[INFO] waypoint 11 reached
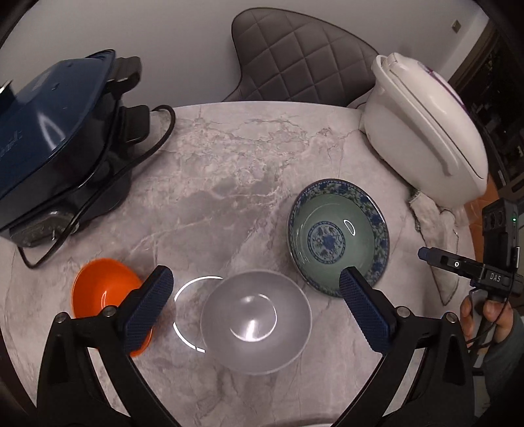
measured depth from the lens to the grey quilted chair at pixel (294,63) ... 0.477 m.
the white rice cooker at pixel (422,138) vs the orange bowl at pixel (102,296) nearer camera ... The orange bowl.
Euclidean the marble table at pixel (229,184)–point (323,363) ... 0.258 m.
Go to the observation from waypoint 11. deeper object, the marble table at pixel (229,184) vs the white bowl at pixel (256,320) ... The marble table.
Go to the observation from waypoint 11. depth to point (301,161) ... 0.289 m.
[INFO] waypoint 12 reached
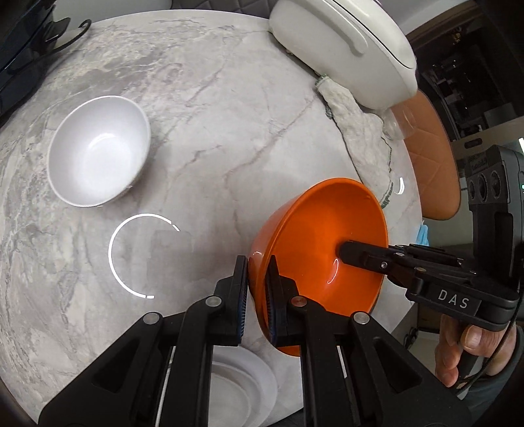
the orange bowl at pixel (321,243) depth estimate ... 0.144 m.
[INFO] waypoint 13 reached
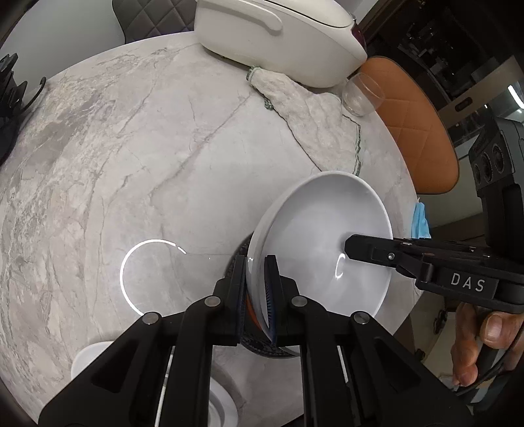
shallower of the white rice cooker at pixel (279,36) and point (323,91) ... The white rice cooker at pixel (279,36).
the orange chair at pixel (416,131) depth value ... 0.442 m.
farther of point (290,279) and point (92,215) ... Point (92,215).
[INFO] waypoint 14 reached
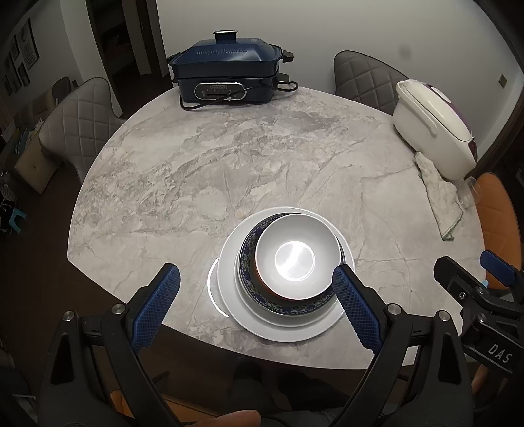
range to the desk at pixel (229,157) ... 0.435 m.
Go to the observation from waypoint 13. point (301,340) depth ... 0.064 m.
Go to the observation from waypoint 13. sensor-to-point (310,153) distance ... 0.295 m.
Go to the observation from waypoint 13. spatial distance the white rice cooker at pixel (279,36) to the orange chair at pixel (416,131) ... 0.509 m.
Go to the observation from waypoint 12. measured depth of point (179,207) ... 0.200 m.
